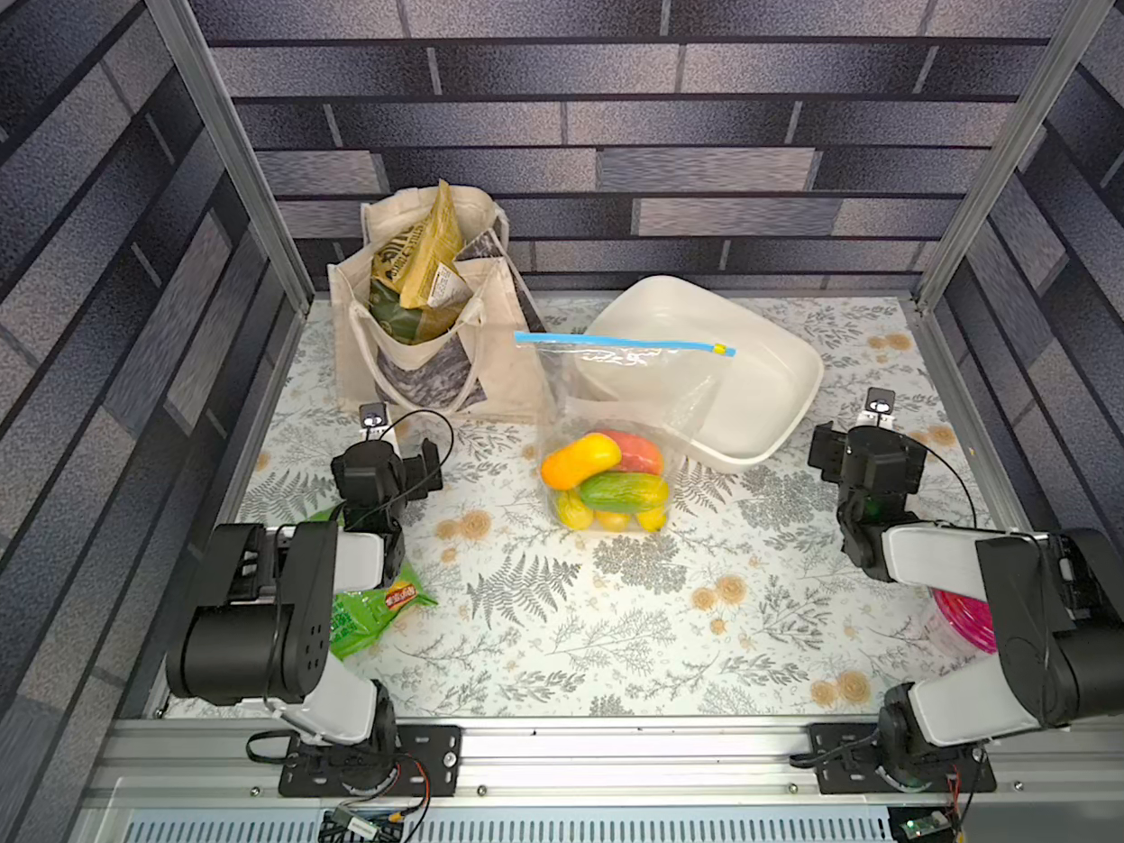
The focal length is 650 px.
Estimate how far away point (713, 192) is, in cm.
110.5
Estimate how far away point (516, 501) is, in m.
0.971
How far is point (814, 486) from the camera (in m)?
0.987
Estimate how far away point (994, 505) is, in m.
0.988
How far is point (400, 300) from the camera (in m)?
0.897
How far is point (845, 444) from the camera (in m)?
0.758
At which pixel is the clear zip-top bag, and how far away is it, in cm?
(607, 421), 106.7 cm
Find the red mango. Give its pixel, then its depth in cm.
(637, 453), 90.3 cm
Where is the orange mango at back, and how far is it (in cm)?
(594, 453), 87.3 cm
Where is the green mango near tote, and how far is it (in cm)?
(575, 510), 90.8 cm
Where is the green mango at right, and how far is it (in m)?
(625, 492), 0.873 m
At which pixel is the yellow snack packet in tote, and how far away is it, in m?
(421, 260), 0.925 m
